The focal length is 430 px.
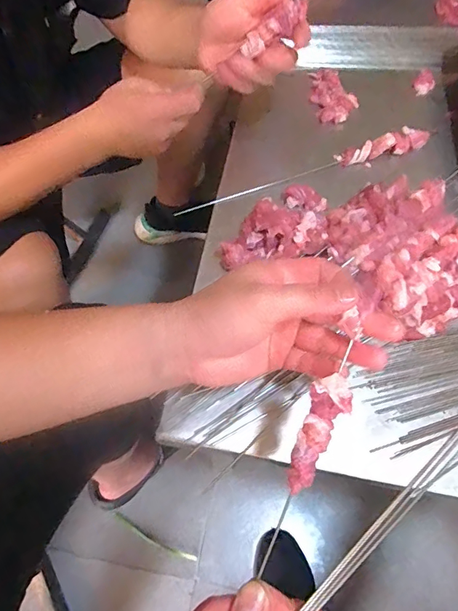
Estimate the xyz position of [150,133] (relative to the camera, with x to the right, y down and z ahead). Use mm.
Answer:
(-88, -192, 476)

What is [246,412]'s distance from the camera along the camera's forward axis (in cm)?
36.9

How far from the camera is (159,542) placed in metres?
0.82

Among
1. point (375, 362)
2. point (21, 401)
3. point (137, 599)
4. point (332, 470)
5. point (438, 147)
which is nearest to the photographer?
point (375, 362)

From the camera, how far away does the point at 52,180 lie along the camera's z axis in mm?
496

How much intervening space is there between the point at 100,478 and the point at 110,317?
0.56m

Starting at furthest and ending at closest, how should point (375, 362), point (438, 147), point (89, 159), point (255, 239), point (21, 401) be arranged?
point (438, 147) → point (89, 159) → point (255, 239) → point (21, 401) → point (375, 362)

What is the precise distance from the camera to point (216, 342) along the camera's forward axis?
0.29 m

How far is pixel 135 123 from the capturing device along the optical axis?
46.6 centimetres

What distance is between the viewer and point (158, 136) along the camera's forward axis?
48.2cm

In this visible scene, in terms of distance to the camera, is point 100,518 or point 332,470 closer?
point 332,470

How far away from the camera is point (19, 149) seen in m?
0.47

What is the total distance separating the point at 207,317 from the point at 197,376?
0.05 metres

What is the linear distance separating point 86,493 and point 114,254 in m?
0.56

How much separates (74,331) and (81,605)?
694mm

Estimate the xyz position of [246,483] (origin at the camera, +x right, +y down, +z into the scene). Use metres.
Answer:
(0.035, 0.359, 0.860)

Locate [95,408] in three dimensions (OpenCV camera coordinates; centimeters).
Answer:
(-10.7, 8.2, 34.0)

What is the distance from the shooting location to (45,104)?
627mm

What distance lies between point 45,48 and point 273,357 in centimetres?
54.0

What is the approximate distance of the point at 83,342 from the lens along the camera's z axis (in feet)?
1.01

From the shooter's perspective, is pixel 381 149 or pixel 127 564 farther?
pixel 127 564

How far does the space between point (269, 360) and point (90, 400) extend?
0.466 ft

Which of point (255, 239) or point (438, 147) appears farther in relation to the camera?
point (438, 147)
